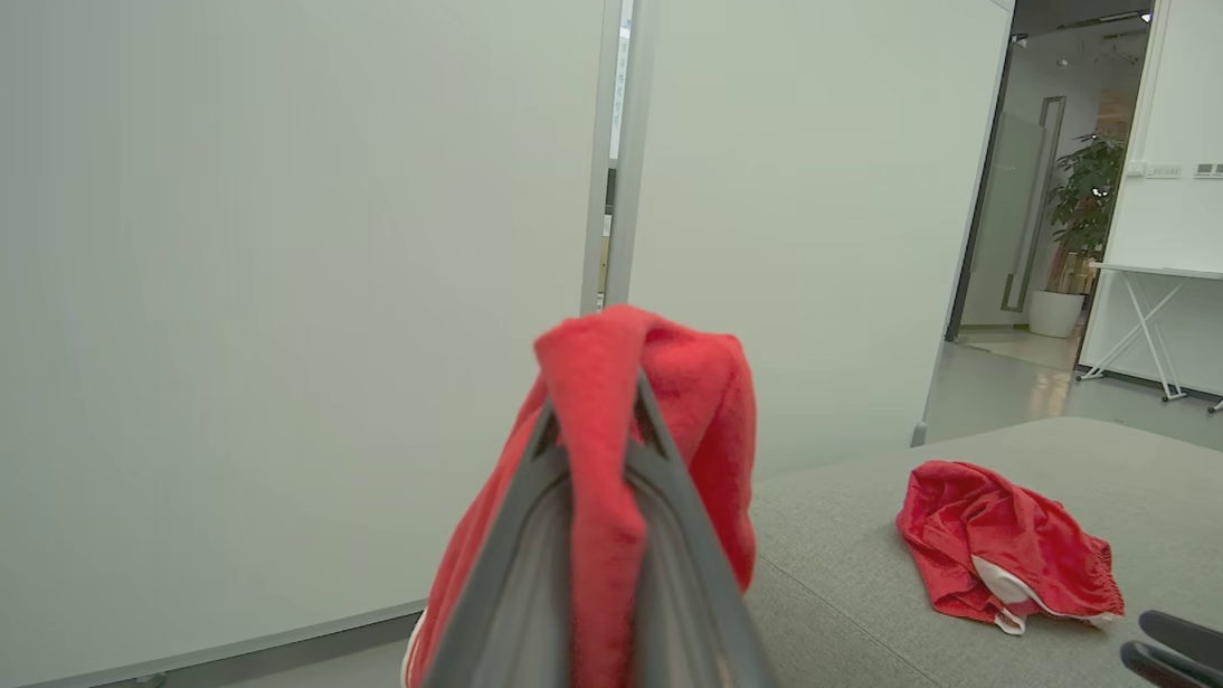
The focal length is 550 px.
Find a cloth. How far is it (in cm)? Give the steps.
Location: (1007, 556)
Edges: (993, 621), (1032, 491)
Span in pixels = √((1032 - 993)² + (621 - 491)²) = 136 px
True span ≈ 12.0 cm
Depth = focal length × true span / span in pixels = 550 × 12.0 / 136 = 48.5 cm
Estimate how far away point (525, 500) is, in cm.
7.3
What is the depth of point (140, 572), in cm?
63.1
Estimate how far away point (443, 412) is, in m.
0.77
